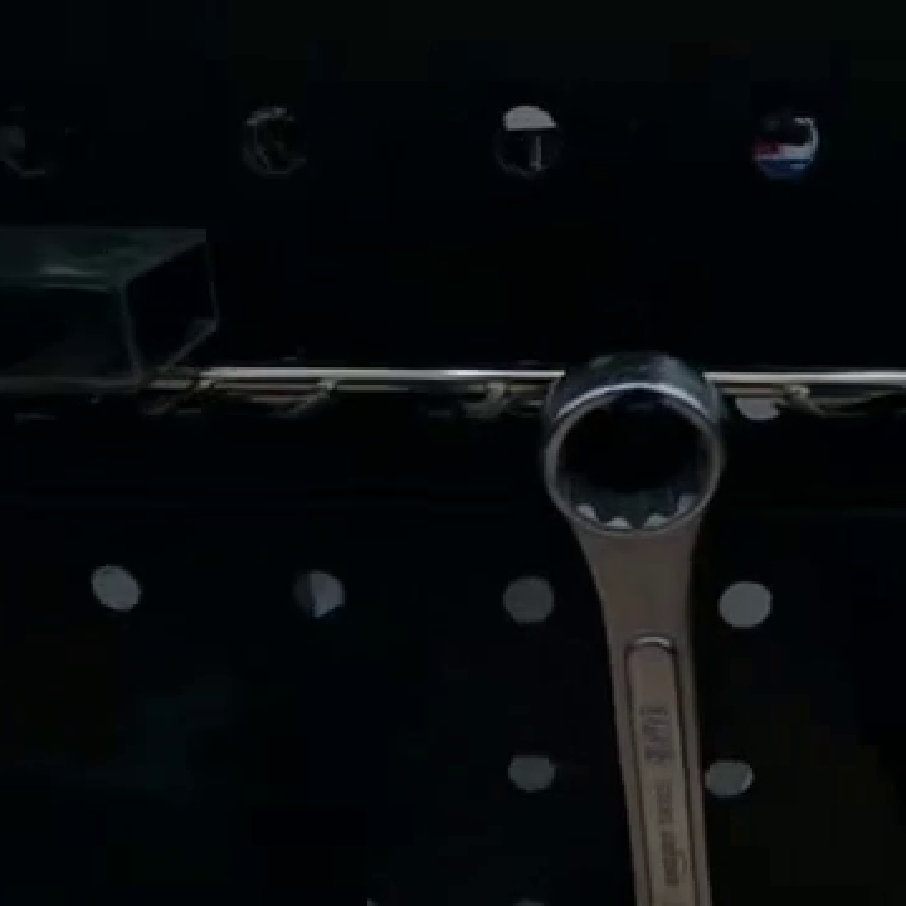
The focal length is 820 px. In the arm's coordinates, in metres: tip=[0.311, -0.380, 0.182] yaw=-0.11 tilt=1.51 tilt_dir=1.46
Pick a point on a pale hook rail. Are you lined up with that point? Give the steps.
Pale hook rail: at (849, 378)
Spot straight below the gripper: (635, 594)
Error right in the picture ≈ 0.026 m
Error up in the picture ≈ 0.000 m
Picture right, in the arm's axes = (cos(yaw), sin(yaw)) = (cos(-0.11), sin(-0.11)) = (0.994, -0.110)
Picture up, in the arm's axes = (-sin(yaw), cos(yaw)) = (0.110, 0.994)
Move = error right * picture right + error up * picture up = 0.026 * (0.994, -0.110) + 0.000 * (0.110, 0.994) = (0.026, -0.003) m
Goal = tip + move = (0.311, -0.380) + (0.026, -0.003) = (0.337, -0.383) m
Length of the move = sqrt(0.026^2 + (-0.003)^2) = 0.026 m
Lined up (within 0.02 m)? 0.026 >= 0.02, so no
